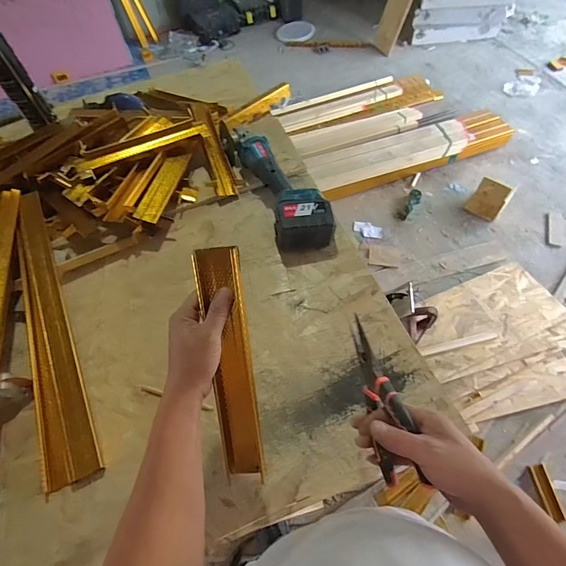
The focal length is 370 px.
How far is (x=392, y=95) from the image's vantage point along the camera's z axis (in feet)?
7.826

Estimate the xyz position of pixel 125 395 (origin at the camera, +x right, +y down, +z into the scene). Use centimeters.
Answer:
(-27.6, 19.6, 64.0)

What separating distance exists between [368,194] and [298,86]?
0.916 metres

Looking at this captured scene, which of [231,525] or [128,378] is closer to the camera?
[231,525]

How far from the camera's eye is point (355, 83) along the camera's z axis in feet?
7.796

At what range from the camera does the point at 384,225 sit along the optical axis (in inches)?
73.29

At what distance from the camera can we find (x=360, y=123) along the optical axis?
7.260ft

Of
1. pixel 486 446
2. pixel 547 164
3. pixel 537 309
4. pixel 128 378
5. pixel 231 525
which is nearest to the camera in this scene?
pixel 231 525

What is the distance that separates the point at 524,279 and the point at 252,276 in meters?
1.398

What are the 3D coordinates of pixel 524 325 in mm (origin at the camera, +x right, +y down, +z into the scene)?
(964, 170, 1487)

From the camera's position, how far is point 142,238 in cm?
78.4

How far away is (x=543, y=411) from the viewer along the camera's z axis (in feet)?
4.397

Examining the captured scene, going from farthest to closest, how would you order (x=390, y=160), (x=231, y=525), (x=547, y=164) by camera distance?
(x=547, y=164) → (x=390, y=160) → (x=231, y=525)

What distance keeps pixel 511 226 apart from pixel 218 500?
6.180 feet

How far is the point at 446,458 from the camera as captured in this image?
0.345 meters

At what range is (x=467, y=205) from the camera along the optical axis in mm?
1900

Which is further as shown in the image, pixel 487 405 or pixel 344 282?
pixel 487 405

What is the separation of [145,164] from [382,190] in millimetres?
1464

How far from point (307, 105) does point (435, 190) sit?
0.953m

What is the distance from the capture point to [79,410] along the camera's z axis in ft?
1.987

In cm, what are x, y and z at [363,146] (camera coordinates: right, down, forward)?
(40.7, -69.6, 187.7)

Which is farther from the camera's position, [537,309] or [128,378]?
[537,309]

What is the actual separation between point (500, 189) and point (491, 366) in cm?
88.7
